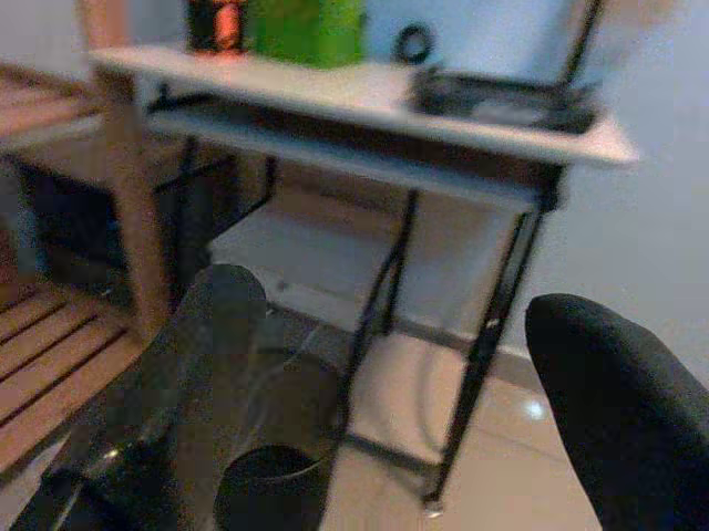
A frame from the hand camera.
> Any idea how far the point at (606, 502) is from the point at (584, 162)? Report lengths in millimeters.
431
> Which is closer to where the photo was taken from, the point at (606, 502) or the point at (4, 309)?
point at (606, 502)
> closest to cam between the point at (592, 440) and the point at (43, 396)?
point at (592, 440)
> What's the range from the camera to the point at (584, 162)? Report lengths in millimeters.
438
